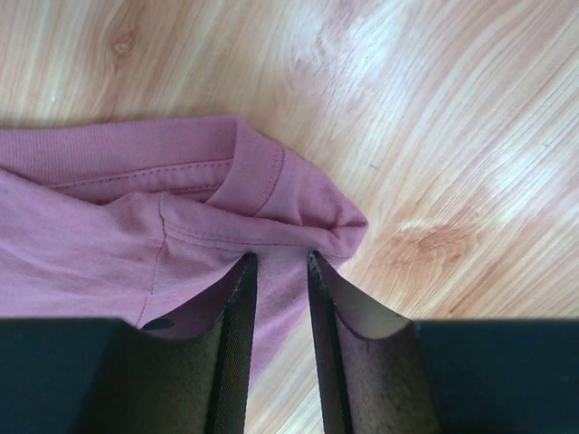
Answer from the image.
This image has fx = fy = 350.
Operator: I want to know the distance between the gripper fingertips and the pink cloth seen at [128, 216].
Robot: Around 64 millimeters
